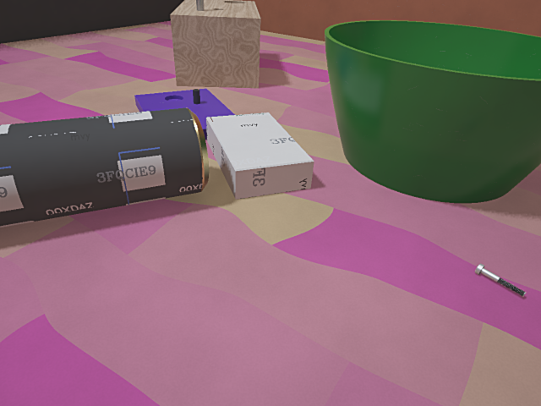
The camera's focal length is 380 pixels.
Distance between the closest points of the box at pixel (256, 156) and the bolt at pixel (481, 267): 11.0 cm
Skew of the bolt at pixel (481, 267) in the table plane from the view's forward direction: 42°
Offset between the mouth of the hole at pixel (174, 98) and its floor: 0.4 cm
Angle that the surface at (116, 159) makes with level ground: 61°
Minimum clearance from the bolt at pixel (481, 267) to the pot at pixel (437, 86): 6.0 cm
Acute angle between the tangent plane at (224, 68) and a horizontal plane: 90°
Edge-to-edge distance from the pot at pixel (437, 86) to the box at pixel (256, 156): 3.5 cm
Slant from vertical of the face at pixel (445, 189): 20°
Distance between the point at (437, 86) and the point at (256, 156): 11.2 cm
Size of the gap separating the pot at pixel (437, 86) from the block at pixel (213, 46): 12.5 cm
